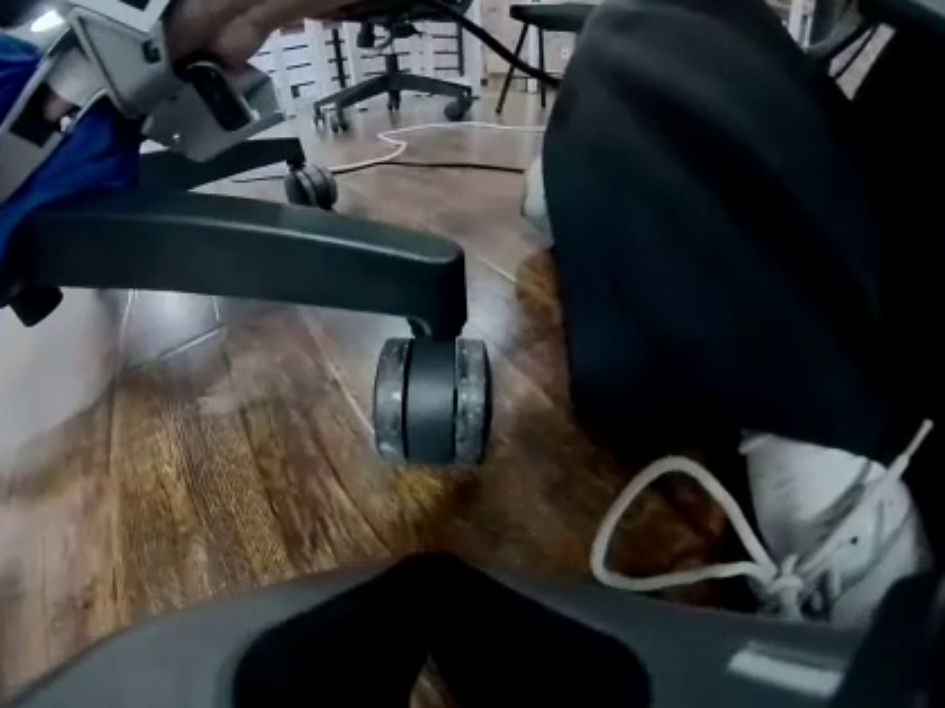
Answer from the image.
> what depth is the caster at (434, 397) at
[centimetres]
It's about 13 cm away.
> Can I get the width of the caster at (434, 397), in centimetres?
Maybe 5 cm.
